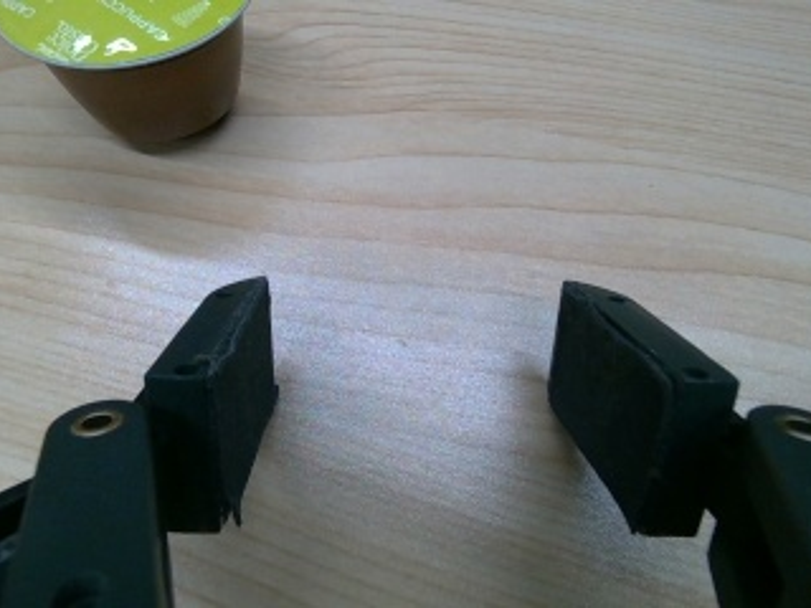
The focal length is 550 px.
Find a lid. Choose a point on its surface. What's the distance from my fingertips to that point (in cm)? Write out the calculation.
Where the fingertips would meet: at (412, 335), depth ≈ 11.2 cm
Lid: at (100, 34), depth ≈ 10.5 cm
Ahead = object depth - fingertip depth = 10.5 - 11.2 = -0.7 cm
Right of the fingertips ≈ -6.0 cm
Down from the fingertips ≈ -5.8 cm
Total distance = sqrt(ahead^2 + right^2 + down^2) = sqrt((-0.7)^2 + (-6.0)^2 + (-5.8)^2) = 8.4 cm
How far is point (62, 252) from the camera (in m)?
0.123
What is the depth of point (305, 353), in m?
0.111
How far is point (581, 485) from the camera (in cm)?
9.9
